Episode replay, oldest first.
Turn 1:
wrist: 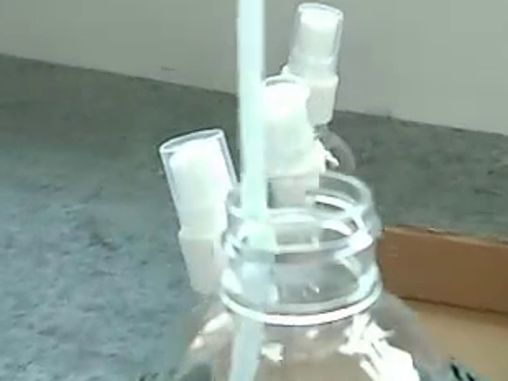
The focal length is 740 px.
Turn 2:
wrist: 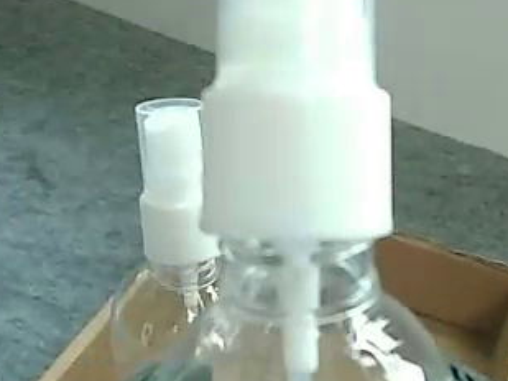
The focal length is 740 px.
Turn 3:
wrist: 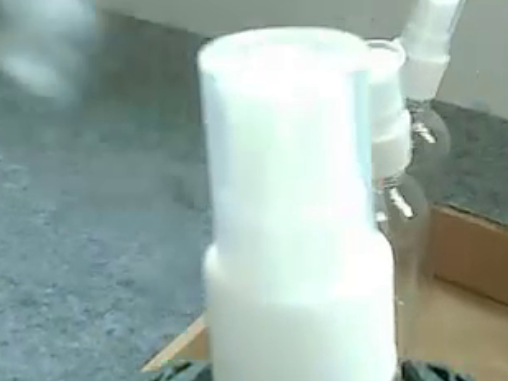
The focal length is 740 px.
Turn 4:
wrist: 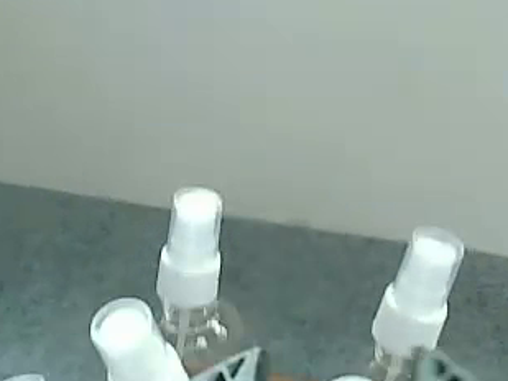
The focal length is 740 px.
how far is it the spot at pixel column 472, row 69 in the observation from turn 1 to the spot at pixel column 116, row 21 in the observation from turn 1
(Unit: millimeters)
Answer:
about 280 mm
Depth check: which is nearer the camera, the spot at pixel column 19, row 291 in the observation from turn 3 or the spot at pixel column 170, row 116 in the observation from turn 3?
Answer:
the spot at pixel column 19, row 291 in the observation from turn 3
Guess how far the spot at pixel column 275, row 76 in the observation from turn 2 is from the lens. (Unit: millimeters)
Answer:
about 87 mm
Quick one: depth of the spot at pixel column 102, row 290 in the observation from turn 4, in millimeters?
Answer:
about 465 mm
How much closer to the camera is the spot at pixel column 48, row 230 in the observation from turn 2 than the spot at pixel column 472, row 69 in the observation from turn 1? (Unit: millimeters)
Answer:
92 mm
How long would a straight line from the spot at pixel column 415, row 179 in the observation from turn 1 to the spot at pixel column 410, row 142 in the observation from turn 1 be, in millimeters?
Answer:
about 47 mm
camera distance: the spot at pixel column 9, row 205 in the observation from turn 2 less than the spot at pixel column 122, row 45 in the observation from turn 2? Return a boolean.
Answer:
true
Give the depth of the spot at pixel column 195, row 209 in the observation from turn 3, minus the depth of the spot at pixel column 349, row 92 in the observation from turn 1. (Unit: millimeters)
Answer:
-107 mm
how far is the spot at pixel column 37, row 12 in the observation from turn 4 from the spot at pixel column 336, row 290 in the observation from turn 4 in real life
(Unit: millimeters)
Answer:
about 261 mm
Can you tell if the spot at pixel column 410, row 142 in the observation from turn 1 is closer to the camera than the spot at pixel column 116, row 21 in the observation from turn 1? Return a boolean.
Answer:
true
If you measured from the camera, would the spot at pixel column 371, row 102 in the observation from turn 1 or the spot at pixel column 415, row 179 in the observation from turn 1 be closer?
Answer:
the spot at pixel column 415, row 179 in the observation from turn 1
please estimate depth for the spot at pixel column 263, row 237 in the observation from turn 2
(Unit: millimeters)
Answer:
about 90 mm
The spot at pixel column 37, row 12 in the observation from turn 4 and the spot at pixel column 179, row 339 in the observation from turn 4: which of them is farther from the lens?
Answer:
the spot at pixel column 37, row 12 in the observation from turn 4
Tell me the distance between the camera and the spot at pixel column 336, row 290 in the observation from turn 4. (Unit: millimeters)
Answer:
about 442 mm
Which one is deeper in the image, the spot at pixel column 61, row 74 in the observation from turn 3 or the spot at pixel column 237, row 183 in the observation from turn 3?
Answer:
the spot at pixel column 61, row 74 in the observation from turn 3
